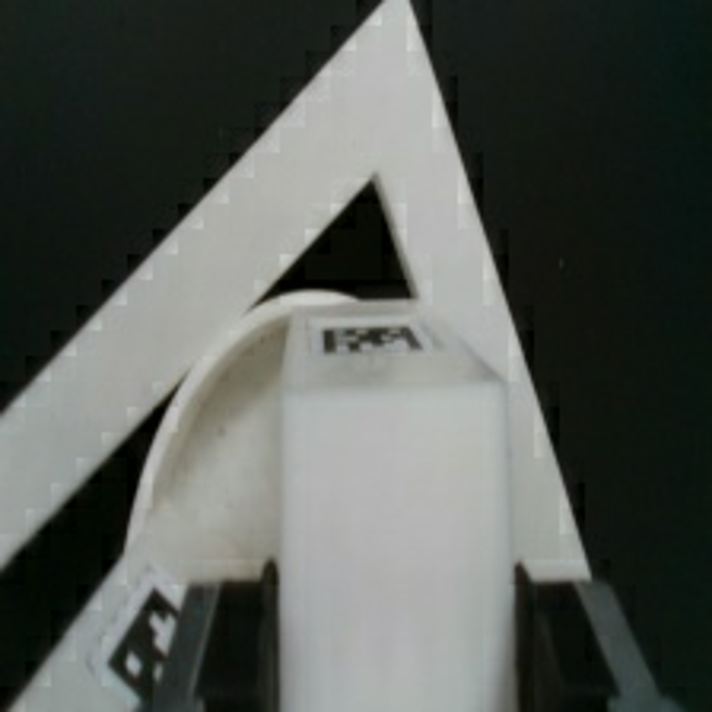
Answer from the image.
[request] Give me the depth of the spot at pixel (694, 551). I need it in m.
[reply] about 0.178 m
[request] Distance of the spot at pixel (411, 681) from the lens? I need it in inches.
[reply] about 3.1 in
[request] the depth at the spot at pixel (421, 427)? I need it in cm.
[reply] about 7.9 cm
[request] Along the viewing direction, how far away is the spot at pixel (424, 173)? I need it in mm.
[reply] about 136 mm
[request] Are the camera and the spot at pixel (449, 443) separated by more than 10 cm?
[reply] no
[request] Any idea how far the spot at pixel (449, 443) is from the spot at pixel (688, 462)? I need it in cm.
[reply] about 13.9 cm
